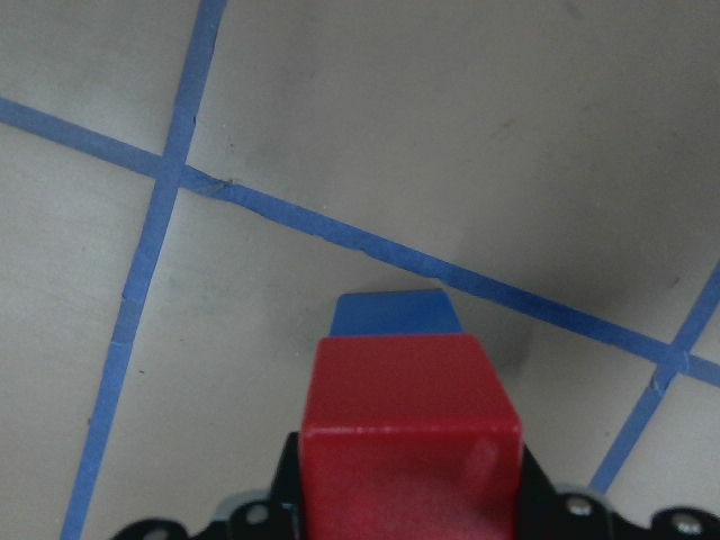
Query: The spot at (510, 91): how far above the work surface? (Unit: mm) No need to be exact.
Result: Its height is 0 millimetres.
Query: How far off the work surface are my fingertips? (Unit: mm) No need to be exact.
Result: The tips are 81 millimetres up.
